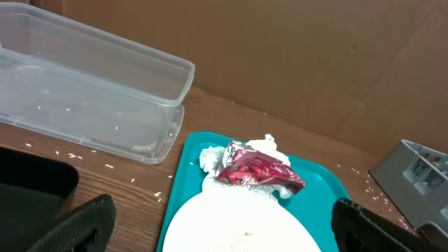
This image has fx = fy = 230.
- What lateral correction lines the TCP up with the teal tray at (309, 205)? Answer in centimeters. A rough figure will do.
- 14cm to the right, roughly.
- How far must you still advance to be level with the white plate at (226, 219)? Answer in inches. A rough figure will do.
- 5in forward.
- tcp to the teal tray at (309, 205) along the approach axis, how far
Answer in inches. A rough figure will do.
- Roughly 8in.
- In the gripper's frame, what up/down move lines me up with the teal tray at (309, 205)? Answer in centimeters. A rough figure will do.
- It's 20cm down.
